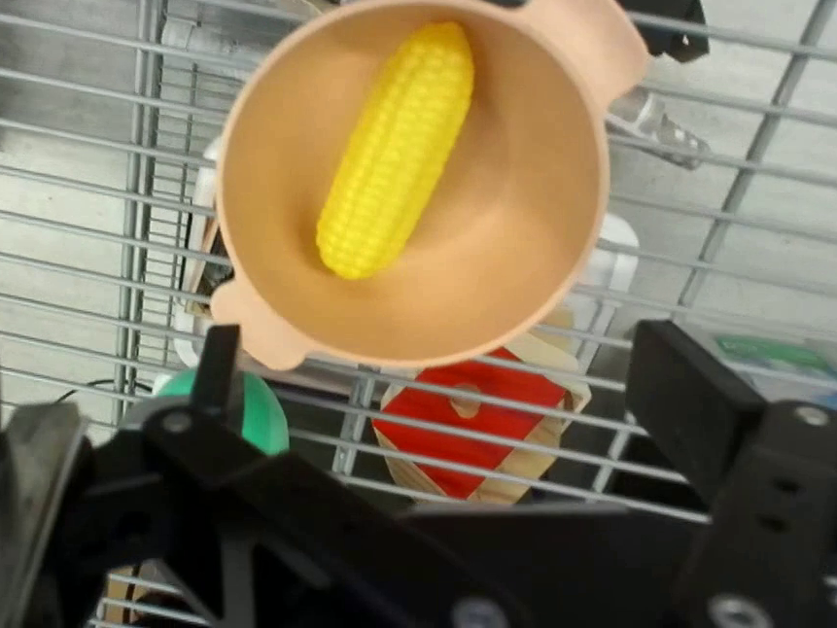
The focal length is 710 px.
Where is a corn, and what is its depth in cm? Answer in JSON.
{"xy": [406, 130], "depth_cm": 23.9}
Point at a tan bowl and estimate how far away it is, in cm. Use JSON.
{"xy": [484, 271], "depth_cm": 26.9}
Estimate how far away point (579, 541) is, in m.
0.091
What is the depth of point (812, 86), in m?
0.946
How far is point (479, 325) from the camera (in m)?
0.260
